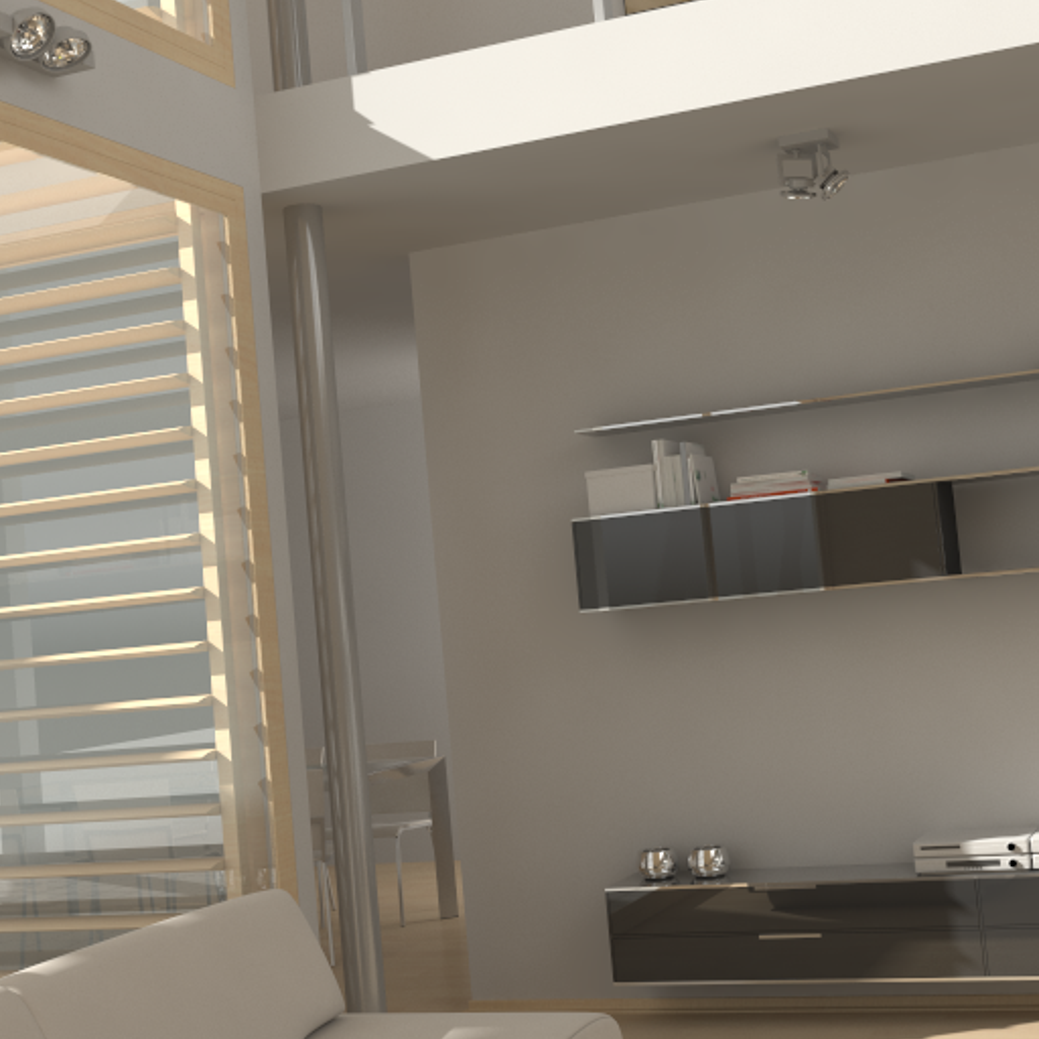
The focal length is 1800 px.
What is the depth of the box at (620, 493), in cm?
597.7
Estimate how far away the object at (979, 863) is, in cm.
554.3
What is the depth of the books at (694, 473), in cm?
592.3
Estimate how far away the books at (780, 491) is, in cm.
579.9
